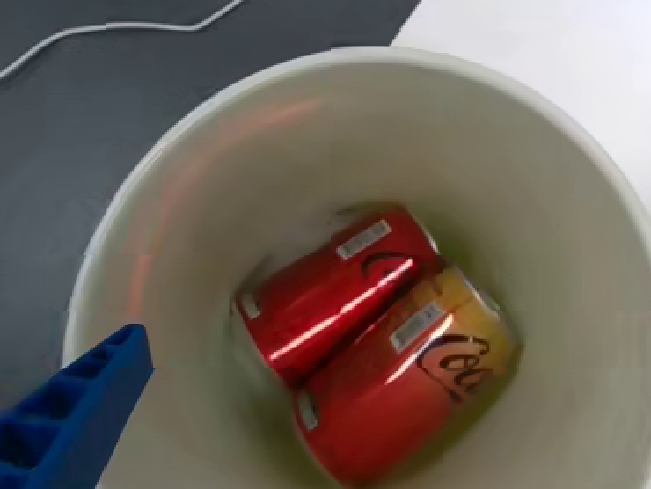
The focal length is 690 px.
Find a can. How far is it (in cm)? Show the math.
Location: (405, 379)
Endpoints: (315, 456), (490, 303)
Apparent span = √((490 − 315)² + (456 − 303)²) = 232 px
True span ≈ 11.3 cm
Distance = focal length × true span ÷ apparent span = 690 × 11.3 ÷ 232 = 33.6 cm
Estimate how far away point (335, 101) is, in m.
0.288
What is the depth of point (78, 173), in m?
1.253
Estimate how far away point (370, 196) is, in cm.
41.7
